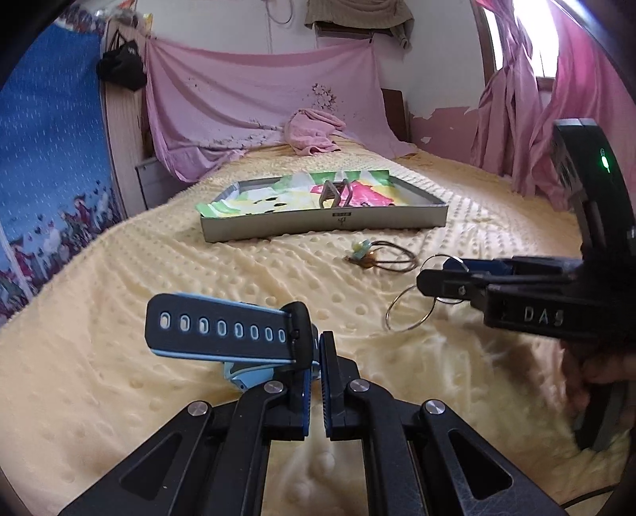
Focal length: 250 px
depth of the pink cloth seen at 313,133 relative to the spot at 358,178, how much more
Options: 64.0 cm | 38.0 cm | 107.7 cm
64.0 cm
Please give distance of the spot at 257,229 from the blue watch seen at 222,328.
Options: 17.3 cm | 24.5 cm
24.5 cm
Of the blue watch seen at 222,328 and the spot at 458,145, which has the smaller depth?
Options: the blue watch seen at 222,328 | the spot at 458,145
the blue watch seen at 222,328
Which of the spot at 257,229 and the spot at 396,94 is the camera farther from?
Options: the spot at 396,94 | the spot at 257,229
the spot at 396,94
how far between the pink cloth seen at 313,133 and the spot at 358,178
Options: 84.6 cm | 27.2 cm | 48.0 cm
84.6 cm
The spot at 373,224 is it farther from camera than the spot at 279,95?
Options: No | Yes
No
Say the depth of the spot at 357,237.
Options: 17.6 cm | 10.8 cm | 46.0 cm | 28.4 cm
28.4 cm
